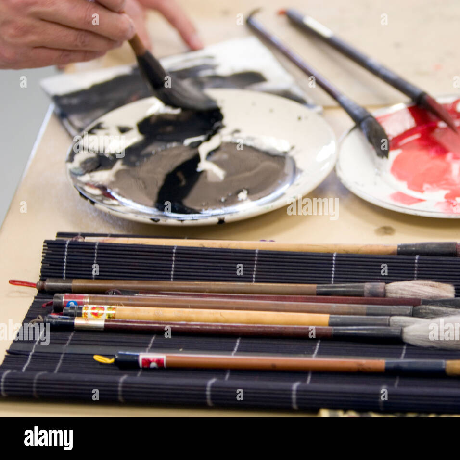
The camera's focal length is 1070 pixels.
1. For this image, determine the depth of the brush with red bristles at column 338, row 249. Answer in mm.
714
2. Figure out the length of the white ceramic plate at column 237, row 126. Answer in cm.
21.0
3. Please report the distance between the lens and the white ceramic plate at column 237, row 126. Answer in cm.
86.1
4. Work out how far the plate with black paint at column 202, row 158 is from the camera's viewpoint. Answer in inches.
32.4
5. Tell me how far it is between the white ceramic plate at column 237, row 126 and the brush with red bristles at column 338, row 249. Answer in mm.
192
